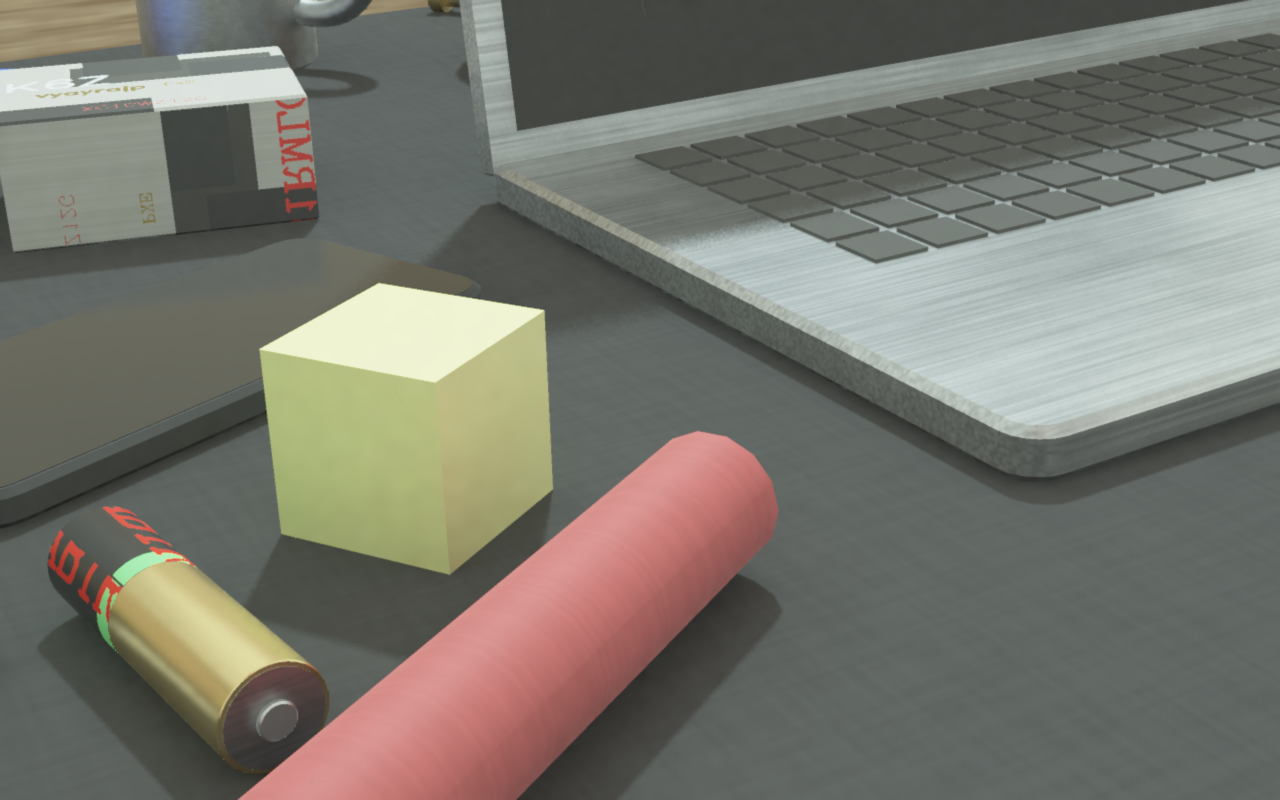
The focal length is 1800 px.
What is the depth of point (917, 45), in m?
0.58
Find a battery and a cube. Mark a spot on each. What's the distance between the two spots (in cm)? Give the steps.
Battery: at (189, 639), depth ≈ 26.9 cm
Cube: at (409, 424), depth ≈ 31.1 cm
Difference across the image ≈ 4.2 cm
Depth difference = 31.1 − 26.9 = 4.2 cm
Straight-line distance = √(difference across the image² + depth difference²) = √(4.2² + 4.2²) = 5.9 cm
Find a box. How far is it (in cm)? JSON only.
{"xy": [154, 148], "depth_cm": 48.9}
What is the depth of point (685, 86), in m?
0.54
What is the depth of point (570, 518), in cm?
33.8
